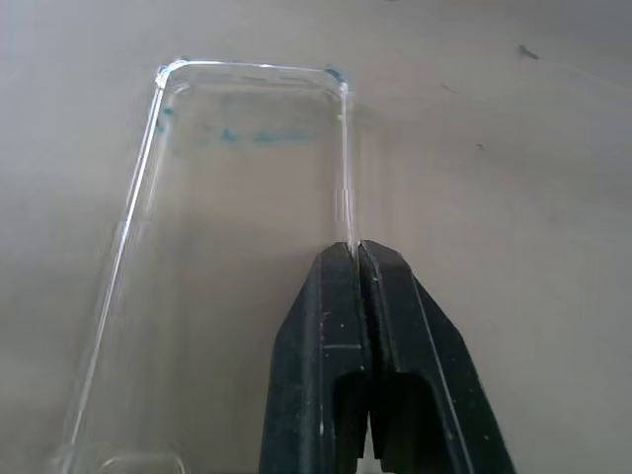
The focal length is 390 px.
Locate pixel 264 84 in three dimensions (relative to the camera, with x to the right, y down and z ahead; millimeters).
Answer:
(-16, -48, 121)

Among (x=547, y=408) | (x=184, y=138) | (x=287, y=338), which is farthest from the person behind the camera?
(x=184, y=138)

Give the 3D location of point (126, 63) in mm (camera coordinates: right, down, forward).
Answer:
(-59, -55, 120)

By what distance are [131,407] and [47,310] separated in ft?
0.104

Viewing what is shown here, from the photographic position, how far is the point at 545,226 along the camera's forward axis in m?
0.106

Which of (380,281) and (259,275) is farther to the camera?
(259,275)

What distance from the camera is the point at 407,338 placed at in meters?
0.062

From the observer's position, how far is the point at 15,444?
76 millimetres

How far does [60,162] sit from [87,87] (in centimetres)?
2.7

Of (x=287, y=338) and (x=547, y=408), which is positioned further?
(x=547, y=408)

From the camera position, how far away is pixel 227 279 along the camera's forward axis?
0.095m

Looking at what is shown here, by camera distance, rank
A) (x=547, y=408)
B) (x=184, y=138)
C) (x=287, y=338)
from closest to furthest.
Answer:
(x=287, y=338)
(x=547, y=408)
(x=184, y=138)

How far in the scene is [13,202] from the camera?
0.321ft

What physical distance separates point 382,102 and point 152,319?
3.52 inches

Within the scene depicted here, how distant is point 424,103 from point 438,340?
0.084 meters

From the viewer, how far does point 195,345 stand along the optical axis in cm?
8.8

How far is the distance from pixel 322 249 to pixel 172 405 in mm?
49

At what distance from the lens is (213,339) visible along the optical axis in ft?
0.293

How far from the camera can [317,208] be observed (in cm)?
10.5

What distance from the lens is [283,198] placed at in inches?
4.17

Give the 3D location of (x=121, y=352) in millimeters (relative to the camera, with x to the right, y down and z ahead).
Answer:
(-43, 25, 85)

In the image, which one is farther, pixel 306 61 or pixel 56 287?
pixel 306 61
